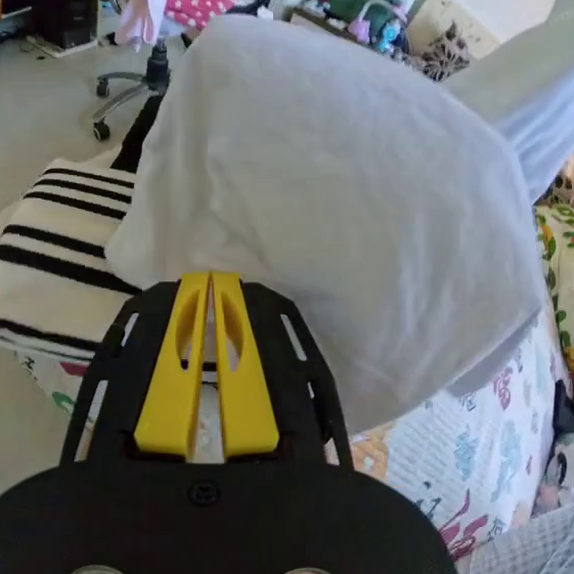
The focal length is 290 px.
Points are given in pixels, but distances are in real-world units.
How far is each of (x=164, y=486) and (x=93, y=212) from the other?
28.8cm

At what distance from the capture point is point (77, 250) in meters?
0.212

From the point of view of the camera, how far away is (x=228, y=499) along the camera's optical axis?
4.6cm

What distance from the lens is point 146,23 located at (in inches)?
21.68

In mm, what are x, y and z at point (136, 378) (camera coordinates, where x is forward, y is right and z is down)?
(70, -40, 26)

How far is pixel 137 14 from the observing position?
0.527 meters

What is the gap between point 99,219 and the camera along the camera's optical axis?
0.793ft

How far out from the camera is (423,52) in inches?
53.66

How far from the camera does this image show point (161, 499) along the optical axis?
43mm

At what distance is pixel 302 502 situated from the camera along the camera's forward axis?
1.91 inches

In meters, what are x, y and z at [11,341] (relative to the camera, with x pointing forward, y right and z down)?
(0.159, -0.218, 0.050)

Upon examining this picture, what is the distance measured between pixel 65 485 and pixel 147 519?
0.061 ft

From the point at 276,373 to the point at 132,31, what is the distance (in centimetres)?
102.0

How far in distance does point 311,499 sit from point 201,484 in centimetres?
2.2

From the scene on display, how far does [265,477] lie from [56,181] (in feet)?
1.154

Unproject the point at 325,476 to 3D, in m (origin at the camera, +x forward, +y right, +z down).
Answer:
(0.054, 0.010, 0.039)

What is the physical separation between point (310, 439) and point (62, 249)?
26.0 cm

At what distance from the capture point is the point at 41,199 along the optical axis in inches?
8.55
